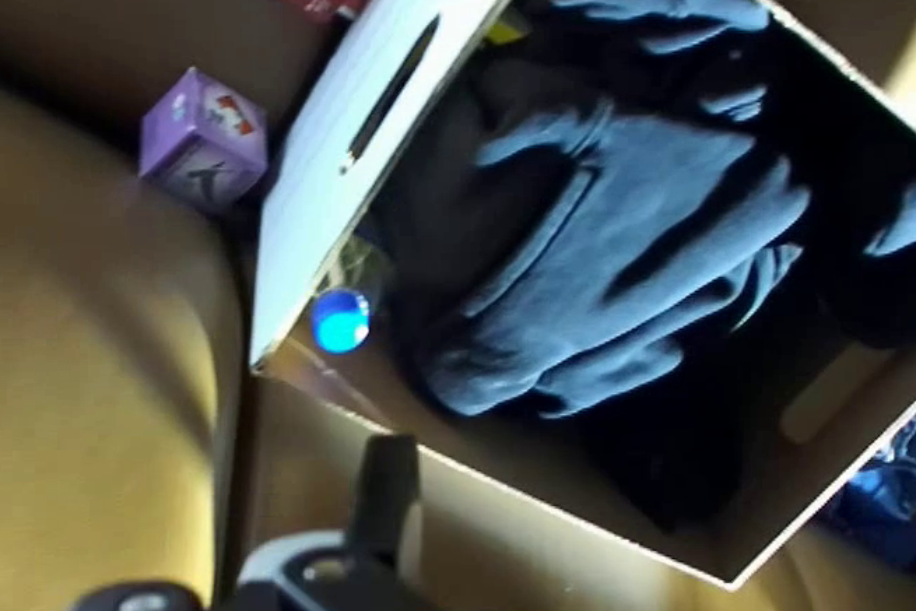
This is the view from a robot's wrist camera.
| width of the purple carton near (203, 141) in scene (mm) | 89 |
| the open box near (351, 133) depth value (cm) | 60 |
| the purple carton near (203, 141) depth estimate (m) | 0.69 |
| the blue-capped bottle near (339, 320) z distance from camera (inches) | 24 |
